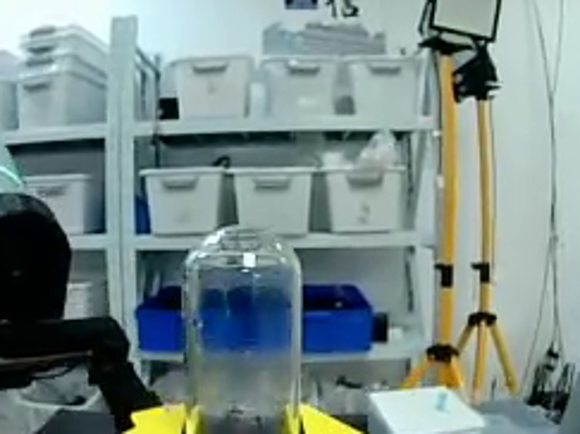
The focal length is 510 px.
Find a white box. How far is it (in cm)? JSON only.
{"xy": [270, 194], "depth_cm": 171.0}
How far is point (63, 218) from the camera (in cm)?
188.0
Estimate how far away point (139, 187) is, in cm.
190.4
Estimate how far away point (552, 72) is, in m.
2.236
